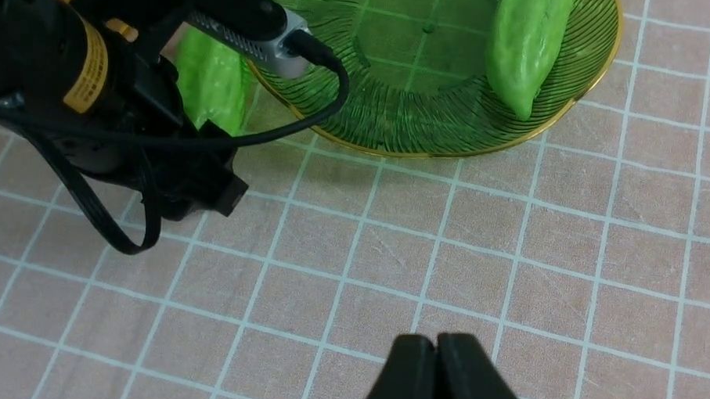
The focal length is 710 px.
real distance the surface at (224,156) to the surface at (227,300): 0.086 m
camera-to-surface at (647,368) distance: 0.382 m
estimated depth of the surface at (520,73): 0.430 m
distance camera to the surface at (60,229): 0.451 m
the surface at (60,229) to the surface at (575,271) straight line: 0.312 m
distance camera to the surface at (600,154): 0.442 m
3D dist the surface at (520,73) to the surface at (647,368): 0.187 m
